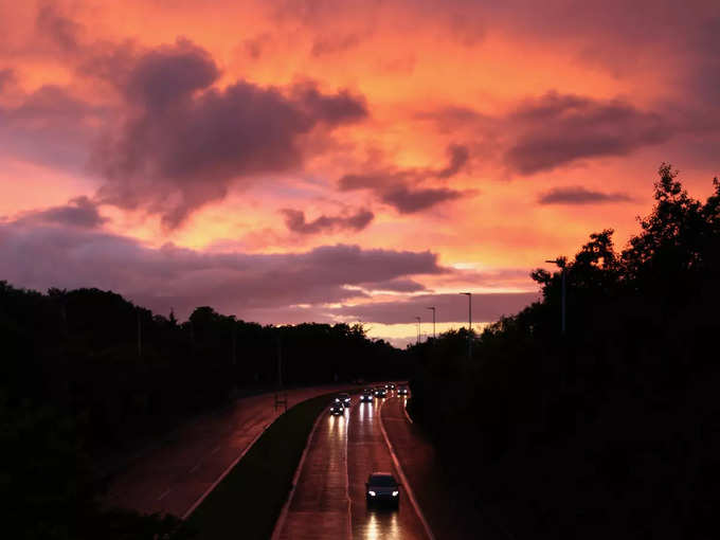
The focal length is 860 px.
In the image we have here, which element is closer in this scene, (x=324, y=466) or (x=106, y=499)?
(x=106, y=499)

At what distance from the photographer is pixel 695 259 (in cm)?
4316

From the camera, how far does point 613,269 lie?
54906 millimetres

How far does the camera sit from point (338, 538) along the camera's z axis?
32219mm

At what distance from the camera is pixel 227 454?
200ft

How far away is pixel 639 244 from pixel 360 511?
23442 millimetres

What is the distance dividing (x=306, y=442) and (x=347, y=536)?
36.3 meters

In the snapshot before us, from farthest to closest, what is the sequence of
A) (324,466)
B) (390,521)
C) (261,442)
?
(261,442) > (324,466) > (390,521)

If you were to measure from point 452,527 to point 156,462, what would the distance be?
2924 centimetres

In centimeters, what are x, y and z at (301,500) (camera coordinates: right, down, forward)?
(-285, 1119, 4156)

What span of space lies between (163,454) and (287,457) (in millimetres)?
10593

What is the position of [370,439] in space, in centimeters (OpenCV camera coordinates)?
(85, 1430, 7200)

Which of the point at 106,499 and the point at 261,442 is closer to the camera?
the point at 106,499

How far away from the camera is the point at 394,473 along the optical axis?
52062 mm

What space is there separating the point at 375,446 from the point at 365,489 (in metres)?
24.9

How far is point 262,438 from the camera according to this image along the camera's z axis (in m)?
69.9

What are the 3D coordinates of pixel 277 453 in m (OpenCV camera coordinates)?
(-5.75, 12.88, 60.00)

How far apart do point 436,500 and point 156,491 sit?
14451 mm

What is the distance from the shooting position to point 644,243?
1962 inches

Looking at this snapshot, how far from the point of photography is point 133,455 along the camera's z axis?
6106 centimetres

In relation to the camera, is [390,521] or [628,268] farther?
[628,268]

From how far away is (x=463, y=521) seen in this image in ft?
120

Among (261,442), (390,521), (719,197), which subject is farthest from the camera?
(261,442)
